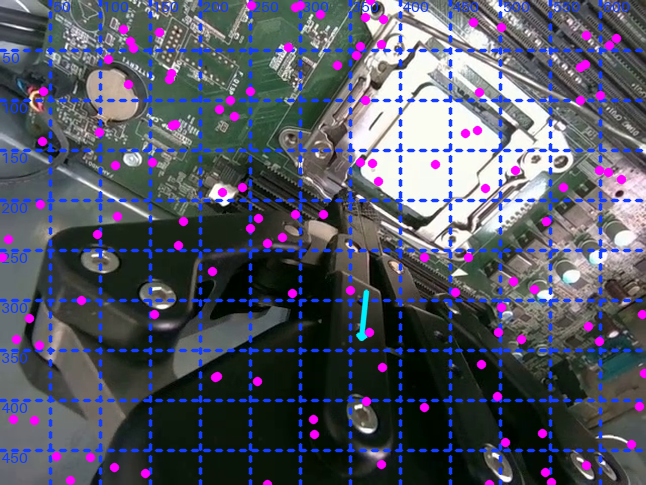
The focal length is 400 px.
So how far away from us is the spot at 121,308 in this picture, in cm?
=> Approx. 6.5 centimeters.
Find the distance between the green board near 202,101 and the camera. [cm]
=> Approx. 15.7 centimeters.
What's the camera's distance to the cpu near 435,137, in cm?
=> Approx. 15.0 centimeters.
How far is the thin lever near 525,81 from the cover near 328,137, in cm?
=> Approx. 7.4 centimeters.
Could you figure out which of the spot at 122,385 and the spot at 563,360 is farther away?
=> The spot at 563,360.
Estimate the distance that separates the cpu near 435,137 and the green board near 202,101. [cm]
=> Approx. 9.1 centimeters.
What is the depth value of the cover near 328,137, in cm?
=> Approx. 15.6 centimeters.
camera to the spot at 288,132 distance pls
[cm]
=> Approx. 16.0 centimeters.
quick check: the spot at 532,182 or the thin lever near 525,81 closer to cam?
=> The thin lever near 525,81.
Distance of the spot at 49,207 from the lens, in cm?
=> Approx. 15.4 centimeters.
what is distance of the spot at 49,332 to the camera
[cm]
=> Approx. 7.1 centimeters.
